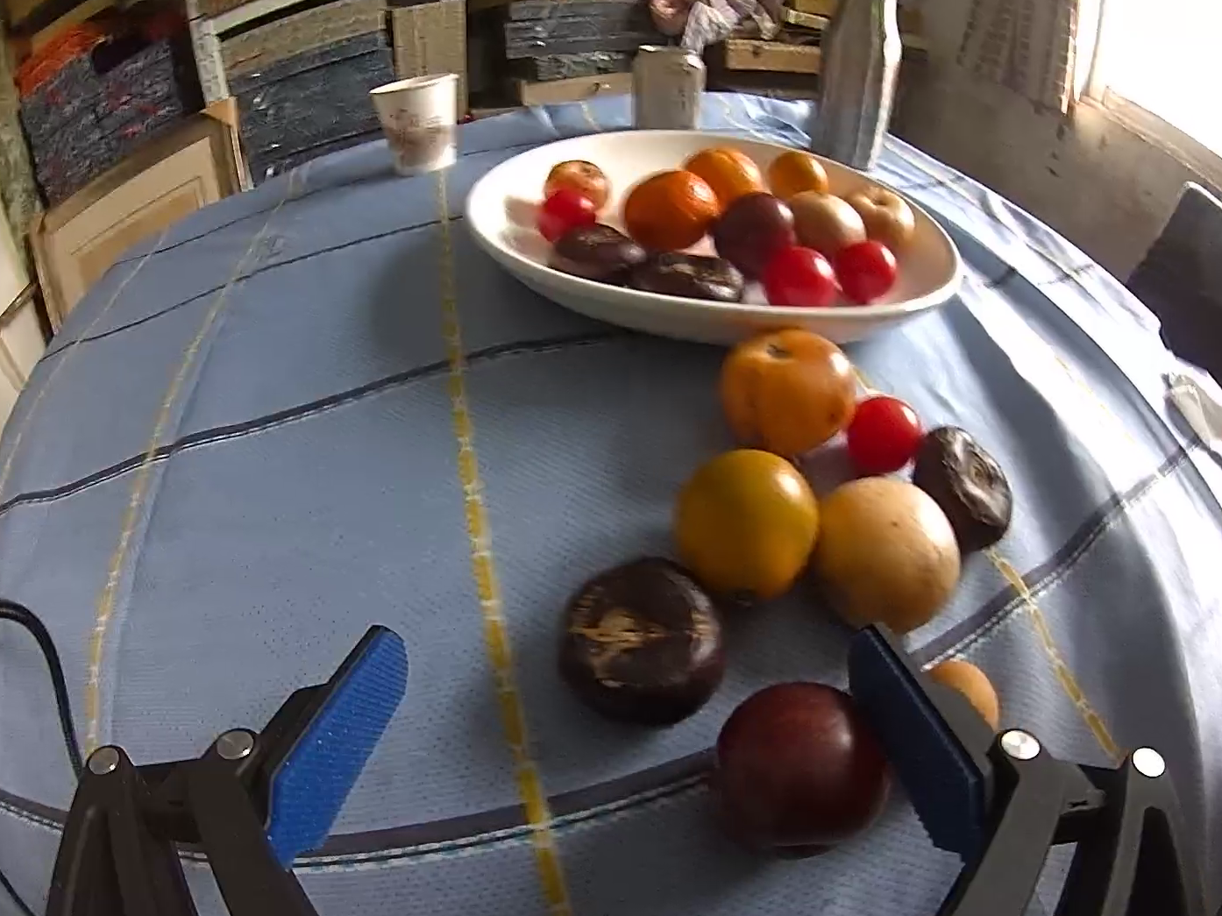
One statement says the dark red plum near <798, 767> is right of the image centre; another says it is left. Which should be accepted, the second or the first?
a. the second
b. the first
b
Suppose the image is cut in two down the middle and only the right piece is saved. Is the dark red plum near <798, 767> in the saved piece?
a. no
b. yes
b
